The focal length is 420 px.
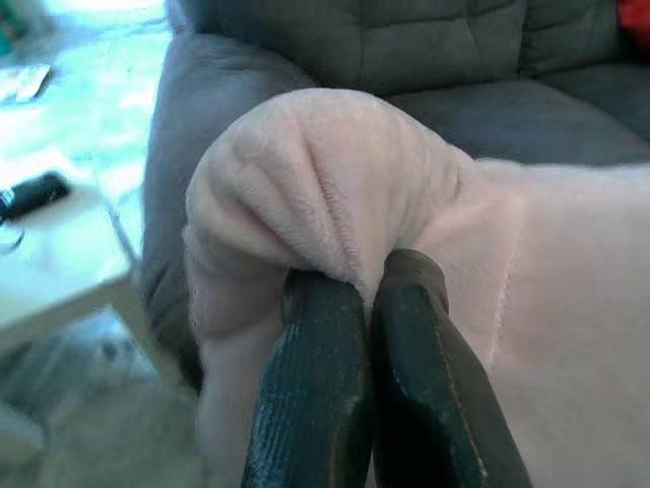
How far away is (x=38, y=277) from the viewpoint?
1.947ft

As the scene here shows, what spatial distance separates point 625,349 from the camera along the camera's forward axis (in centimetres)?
9.4

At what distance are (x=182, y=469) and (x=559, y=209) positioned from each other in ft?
2.818

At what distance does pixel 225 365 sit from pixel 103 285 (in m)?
0.551

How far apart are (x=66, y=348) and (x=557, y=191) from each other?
107.7cm

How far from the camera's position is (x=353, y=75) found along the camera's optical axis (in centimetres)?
78.4

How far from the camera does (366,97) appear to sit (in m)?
0.085

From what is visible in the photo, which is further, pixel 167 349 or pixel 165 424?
pixel 165 424

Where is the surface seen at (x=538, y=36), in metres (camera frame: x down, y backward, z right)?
(-0.434, -0.865, 0.442)

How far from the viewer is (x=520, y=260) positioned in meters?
0.110

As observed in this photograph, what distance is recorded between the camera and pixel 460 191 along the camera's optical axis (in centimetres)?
12.5

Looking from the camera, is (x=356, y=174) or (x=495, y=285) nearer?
(x=356, y=174)

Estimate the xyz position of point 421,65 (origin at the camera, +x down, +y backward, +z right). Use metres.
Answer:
(-0.346, -0.807, 0.181)

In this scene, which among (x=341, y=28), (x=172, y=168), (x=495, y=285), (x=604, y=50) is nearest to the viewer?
(x=495, y=285)

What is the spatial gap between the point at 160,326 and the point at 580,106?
0.818 m

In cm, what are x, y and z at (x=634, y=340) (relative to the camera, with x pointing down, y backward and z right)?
(2.3, -9.4, 7.0)

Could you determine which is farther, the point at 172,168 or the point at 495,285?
the point at 172,168

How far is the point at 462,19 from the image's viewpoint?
80.4cm

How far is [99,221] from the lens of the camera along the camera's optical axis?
0.685m

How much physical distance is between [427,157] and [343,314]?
57 mm

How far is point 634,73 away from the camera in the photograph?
838 millimetres

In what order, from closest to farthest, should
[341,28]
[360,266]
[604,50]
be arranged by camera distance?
[360,266], [341,28], [604,50]
